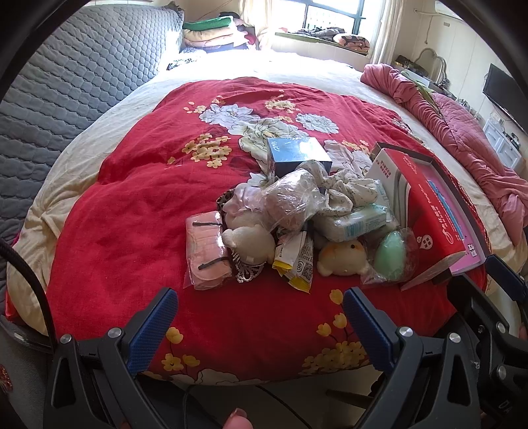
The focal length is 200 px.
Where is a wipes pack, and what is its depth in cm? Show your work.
Pixel: (353, 224)
Edges: (351, 212), (356, 238)
Size in pixels = sqrt((356 - 351)**2 + (238 - 212)**2) = 26 px
Physical size ~ 2.7 cm
Distance = focal length * physical size / size in pixels = 200 * 2.7 / 26 = 20.8 cm
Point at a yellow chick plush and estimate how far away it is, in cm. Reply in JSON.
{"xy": [343, 257], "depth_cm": 20.4}
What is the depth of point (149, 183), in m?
0.26
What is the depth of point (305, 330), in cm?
18.5
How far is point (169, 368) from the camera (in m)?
0.16
